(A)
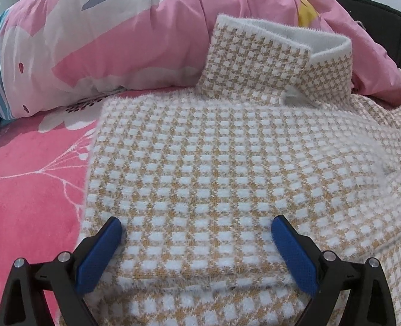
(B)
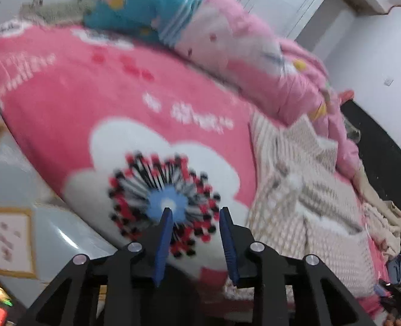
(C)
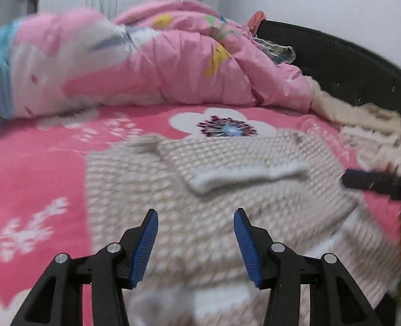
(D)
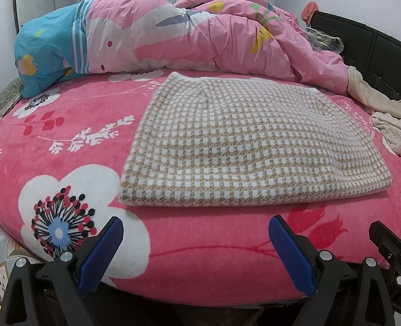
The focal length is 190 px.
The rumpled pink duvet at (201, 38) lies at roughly 45cm from the camera.
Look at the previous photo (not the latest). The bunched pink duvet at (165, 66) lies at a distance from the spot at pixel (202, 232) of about 37cm.
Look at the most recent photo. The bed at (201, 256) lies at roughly 19cm from the camera.
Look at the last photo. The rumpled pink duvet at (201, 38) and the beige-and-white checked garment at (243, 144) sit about 40cm from each other.
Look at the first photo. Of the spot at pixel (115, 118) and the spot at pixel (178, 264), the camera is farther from the spot at pixel (115, 118).
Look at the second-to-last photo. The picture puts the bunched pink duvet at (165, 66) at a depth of 39cm.
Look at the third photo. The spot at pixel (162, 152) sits 26cm from the camera.
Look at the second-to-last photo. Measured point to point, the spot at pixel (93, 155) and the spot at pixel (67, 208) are 8cm apart.
